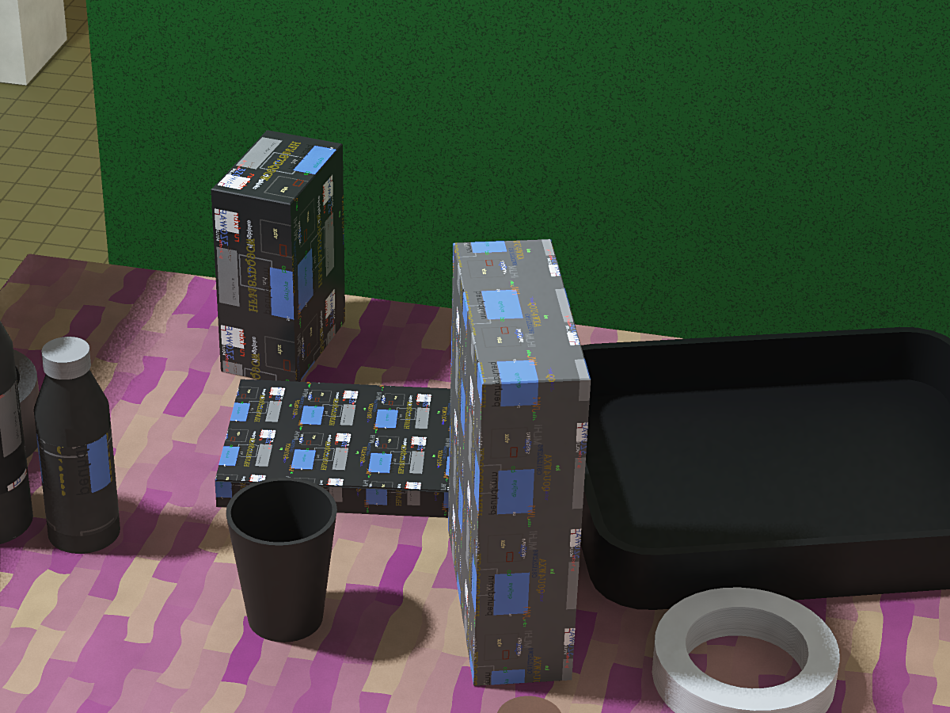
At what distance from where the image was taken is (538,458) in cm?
119.9

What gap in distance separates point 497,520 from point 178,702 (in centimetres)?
23.1

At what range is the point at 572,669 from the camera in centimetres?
130.6

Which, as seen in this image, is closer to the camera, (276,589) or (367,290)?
(276,589)

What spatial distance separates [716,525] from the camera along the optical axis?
1.43 meters

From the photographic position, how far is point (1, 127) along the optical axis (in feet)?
11.32

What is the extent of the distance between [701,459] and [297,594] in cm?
34.2

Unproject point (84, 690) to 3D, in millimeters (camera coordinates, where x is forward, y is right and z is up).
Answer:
(1280, -240, -205)

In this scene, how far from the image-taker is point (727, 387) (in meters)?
1.56

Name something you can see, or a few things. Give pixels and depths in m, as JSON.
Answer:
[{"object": "cup", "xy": [284, 568], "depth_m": 1.278}, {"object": "bottle", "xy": [75, 451], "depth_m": 1.344}]

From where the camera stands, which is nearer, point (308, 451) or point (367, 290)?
point (308, 451)

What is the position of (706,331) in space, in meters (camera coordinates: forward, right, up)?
(1.850, 0.205, 0.022)

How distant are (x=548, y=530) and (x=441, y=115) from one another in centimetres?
64.2

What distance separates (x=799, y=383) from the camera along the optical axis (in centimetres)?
157.1

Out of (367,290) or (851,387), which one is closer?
(851,387)

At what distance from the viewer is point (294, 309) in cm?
152.3

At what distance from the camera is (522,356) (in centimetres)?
118.9

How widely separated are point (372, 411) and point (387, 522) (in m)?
0.10
